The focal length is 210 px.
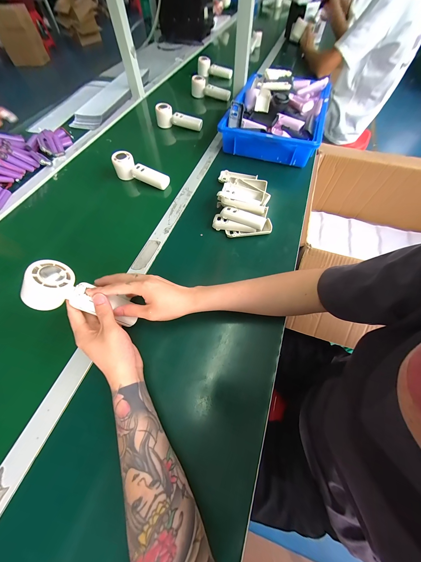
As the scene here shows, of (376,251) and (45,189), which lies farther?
(376,251)

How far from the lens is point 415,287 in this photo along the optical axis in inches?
8.99

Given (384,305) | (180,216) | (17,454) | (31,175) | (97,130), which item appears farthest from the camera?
(97,130)

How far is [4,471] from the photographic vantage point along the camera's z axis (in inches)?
11.21

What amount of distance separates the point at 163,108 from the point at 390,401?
932 mm

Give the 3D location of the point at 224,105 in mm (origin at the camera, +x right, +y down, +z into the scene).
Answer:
(59, -730, 858)

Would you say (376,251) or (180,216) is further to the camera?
(376,251)

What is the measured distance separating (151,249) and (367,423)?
0.47m

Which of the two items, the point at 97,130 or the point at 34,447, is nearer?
the point at 34,447

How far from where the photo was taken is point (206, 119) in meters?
0.94

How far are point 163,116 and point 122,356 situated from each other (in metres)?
0.80

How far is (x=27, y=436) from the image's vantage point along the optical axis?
304 millimetres

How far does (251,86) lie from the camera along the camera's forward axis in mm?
736

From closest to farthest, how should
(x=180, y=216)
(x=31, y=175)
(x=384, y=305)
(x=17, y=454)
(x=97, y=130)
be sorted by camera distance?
(x=384, y=305) → (x=17, y=454) → (x=180, y=216) → (x=31, y=175) → (x=97, y=130)

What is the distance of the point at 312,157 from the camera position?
23.63 inches

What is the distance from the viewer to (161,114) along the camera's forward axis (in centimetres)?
70.6

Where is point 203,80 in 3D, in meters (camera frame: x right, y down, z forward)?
(-0.029, -0.792, 0.815)

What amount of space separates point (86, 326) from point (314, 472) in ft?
1.61

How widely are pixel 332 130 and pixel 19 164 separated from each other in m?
1.45

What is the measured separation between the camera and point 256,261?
0.46m

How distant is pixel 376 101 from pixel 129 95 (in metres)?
1.19

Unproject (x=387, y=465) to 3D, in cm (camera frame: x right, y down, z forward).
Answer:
(16.8, 17.5, 19.6)

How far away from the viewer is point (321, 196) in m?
0.84
